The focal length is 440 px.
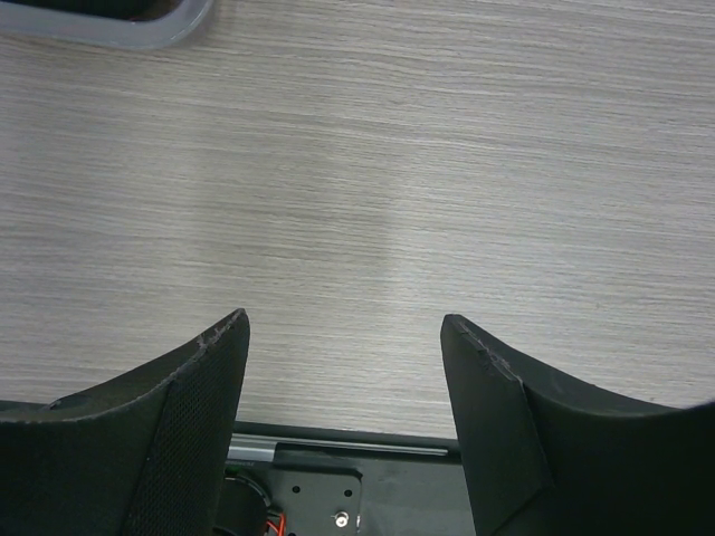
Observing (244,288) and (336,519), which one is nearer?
(244,288)

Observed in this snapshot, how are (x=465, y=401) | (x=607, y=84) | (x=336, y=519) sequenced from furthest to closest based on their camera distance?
(x=336, y=519) > (x=607, y=84) > (x=465, y=401)

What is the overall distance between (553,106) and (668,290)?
166mm

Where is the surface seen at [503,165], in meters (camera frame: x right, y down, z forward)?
(0.104, -0.075, 0.314)

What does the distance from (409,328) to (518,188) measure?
0.130 meters

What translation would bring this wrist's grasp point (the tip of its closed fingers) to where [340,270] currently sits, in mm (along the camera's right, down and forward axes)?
(-10, -18, 171)

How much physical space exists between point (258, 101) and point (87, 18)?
0.111m

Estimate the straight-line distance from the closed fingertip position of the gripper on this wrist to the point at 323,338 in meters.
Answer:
0.182

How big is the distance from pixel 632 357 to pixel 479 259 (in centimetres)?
14.6

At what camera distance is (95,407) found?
0.072 m

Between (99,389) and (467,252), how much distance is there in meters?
0.273

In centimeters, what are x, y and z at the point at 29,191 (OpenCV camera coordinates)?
(-23.2, -5.6, 30.5)

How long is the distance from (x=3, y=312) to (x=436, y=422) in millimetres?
332

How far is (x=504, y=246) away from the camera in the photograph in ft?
1.057

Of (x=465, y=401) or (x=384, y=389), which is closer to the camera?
(x=465, y=401)

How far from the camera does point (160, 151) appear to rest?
12.01 inches

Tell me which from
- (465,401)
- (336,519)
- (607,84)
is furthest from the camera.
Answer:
(336,519)

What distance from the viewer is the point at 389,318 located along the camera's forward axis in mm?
327

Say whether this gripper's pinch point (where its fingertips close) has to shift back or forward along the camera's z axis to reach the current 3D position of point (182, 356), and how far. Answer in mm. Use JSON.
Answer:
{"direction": "back", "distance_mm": 47}

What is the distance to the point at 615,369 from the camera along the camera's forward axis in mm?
338

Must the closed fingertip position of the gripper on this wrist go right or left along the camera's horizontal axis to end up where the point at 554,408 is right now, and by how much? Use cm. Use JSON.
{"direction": "right", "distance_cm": 3.5}

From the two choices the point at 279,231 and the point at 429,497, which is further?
the point at 429,497

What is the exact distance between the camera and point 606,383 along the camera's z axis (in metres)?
0.339

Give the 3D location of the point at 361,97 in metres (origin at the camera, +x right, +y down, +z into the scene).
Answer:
(0.002, -0.120, 0.305)

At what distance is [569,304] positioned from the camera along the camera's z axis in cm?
33.0

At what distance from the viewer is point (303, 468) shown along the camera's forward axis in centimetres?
34.0

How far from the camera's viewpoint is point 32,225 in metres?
0.309
